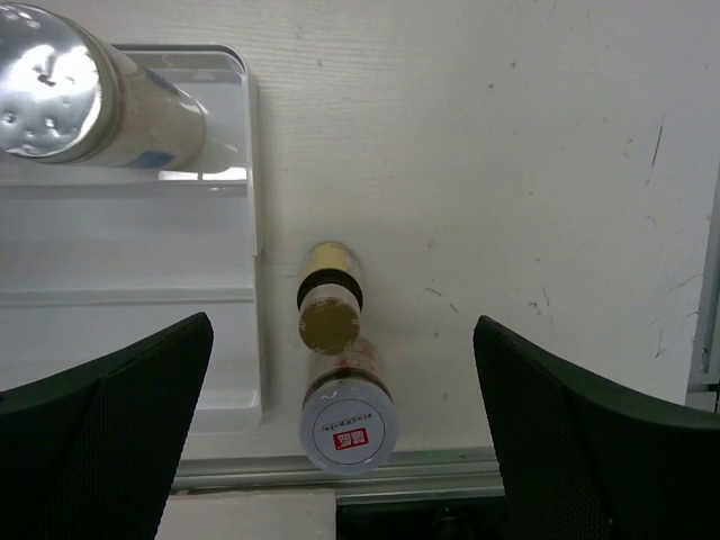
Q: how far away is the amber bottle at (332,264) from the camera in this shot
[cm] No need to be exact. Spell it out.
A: Twenty-five centimetres
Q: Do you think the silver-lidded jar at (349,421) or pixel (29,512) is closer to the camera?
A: Pixel (29,512)
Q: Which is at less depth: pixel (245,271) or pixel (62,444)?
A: Pixel (62,444)
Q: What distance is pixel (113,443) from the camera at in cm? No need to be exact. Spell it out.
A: Nine centimetres
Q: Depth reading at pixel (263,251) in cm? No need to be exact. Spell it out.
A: Thirty-four centimetres
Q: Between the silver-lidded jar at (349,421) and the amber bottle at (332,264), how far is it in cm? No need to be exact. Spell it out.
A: Ten centimetres
